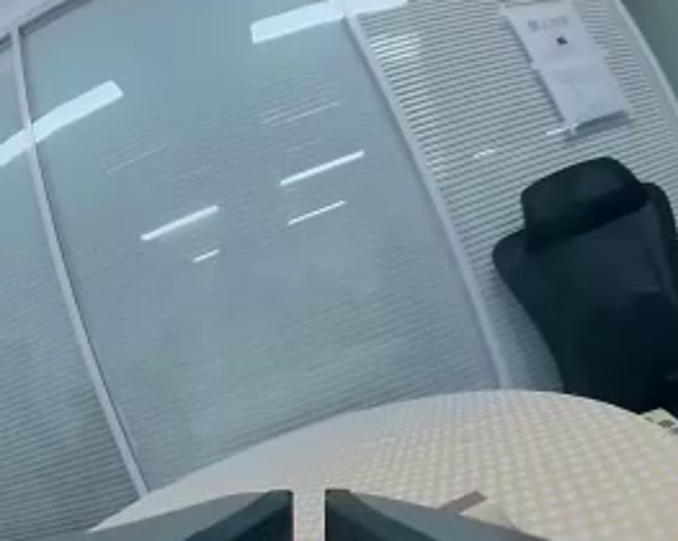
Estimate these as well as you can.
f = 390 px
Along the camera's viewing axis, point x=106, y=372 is 38 inches out.
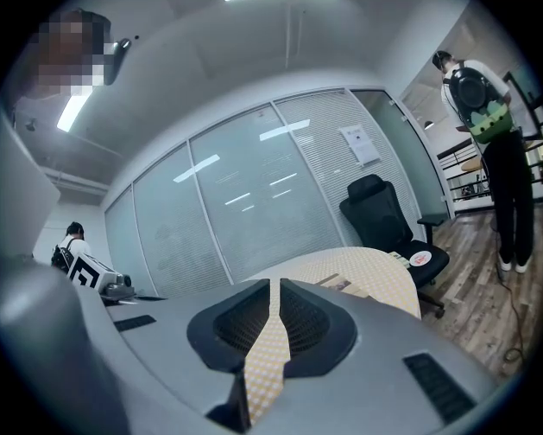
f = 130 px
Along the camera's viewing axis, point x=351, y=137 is 44 inches out.
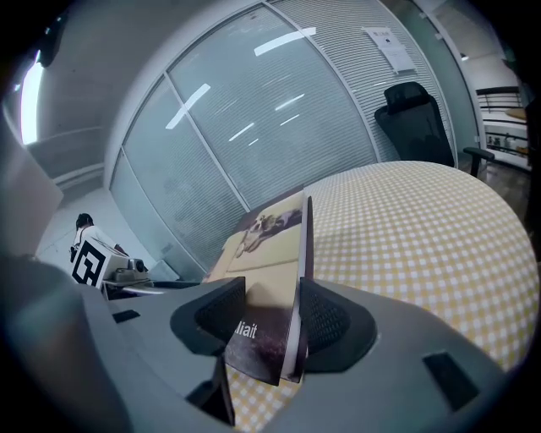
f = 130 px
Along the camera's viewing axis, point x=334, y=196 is 19 inches out.
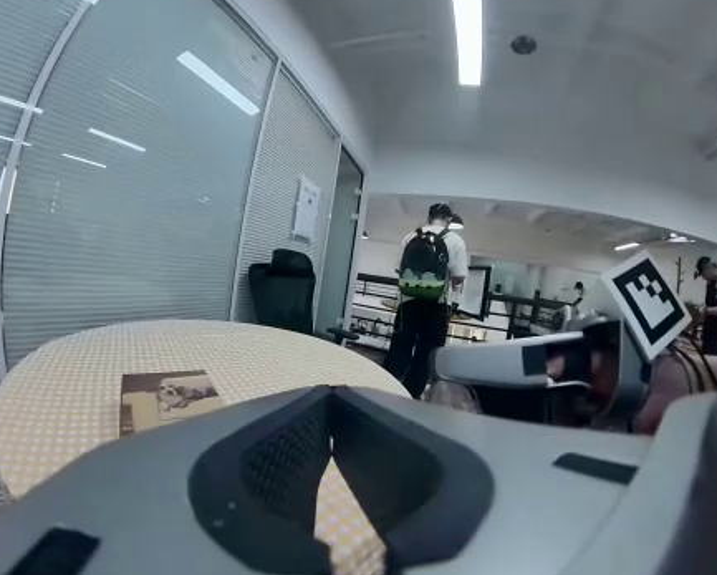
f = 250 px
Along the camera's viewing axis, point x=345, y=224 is 118 inches out.
